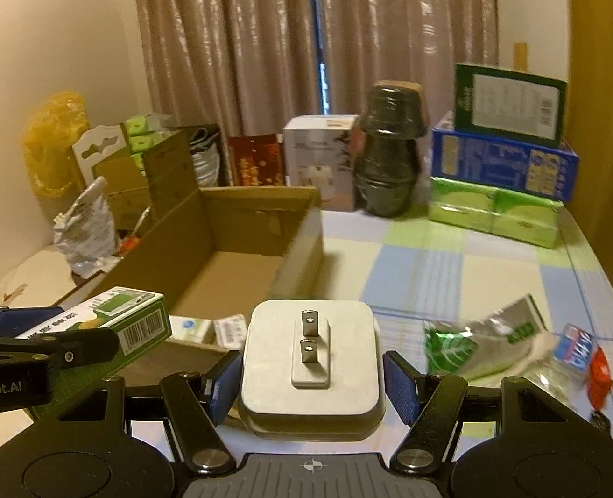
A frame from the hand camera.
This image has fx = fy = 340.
Q: Please identify which of pixel (148, 191) and pixel (102, 45) is nearest the camera.
A: pixel (148, 191)
Q: Determine whether pixel (258, 167) is located at a distance greater than 30 centimetres from the camera.
A: yes
Q: What is the distance between pixel (475, 293) and pixel (148, 191), measured point to point? Round it.
A: approx. 115 centimetres
Q: How far apart, point to point, are pixel (102, 45) and pixel (381, 160)? Round it.
A: approx. 185 centimetres
Q: Please tell me the depth of pixel (381, 160) as seen from the camera. Round it.
A: approx. 64 centimetres
